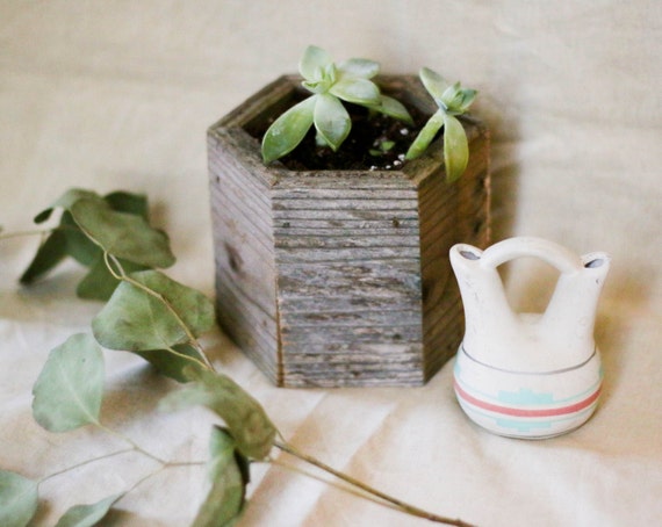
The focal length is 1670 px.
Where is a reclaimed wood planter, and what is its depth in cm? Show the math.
Position in the image: (340, 252)
Edge pixels: (208, 145), (457, 345)
Apparent size = sqrt((457 - 208)^2 + (345 - 145)^2) = 319 px
Physical size: about 16.8 cm
Depth = focal length * physical size / apparent size = 1670 * 16.8 / 319 = 87.9 cm
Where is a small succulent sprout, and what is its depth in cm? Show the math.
Position in the image: (328, 103)
Edge pixels: (263, 145), (379, 70)
Apparent size = sqrt((379 - 263)^2 + (145 - 70)^2) = 138 px
Physical size: about 7.2 cm
Depth = focal length * physical size / apparent size = 1670 * 7.2 / 138 = 87.1 cm
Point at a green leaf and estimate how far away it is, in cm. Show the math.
Position in the image: (151, 313)
Edge pixels: (92, 324), (213, 304)
Apparent size = sqrt((213 - 92)^2 + (324 - 304)^2) = 123 px
Physical size: about 6.5 cm
Depth = focal length * physical size / apparent size = 1670 * 6.5 / 123 = 88.3 cm
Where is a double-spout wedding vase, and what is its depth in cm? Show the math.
Position in the image: (527, 346)
Edge pixels: (525, 237), (532, 437)
Apparent size = sqrt((532 - 525)^2 + (437 - 237)^2) = 200 px
Physical size: about 10.1 cm
Depth = focal length * physical size / apparent size = 1670 * 10.1 / 200 = 84.3 cm
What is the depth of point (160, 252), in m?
0.943
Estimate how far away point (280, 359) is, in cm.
90.2
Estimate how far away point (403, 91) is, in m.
0.934
